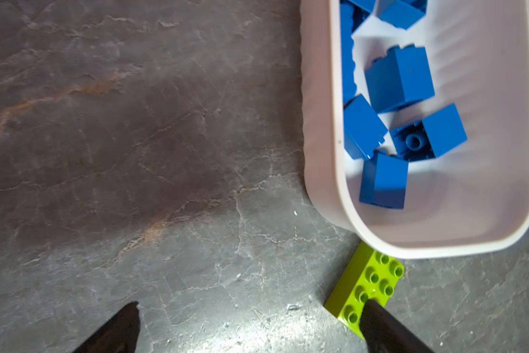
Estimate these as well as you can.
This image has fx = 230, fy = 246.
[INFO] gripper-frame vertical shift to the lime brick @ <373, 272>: Down by 48 millimetres
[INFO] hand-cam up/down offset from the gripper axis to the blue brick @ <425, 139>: Up by 35 millimetres
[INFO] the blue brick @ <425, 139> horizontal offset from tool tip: Right by 145 millimetres
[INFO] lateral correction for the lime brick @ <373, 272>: Right
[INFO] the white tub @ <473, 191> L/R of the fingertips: Right
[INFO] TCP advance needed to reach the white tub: 103 millimetres
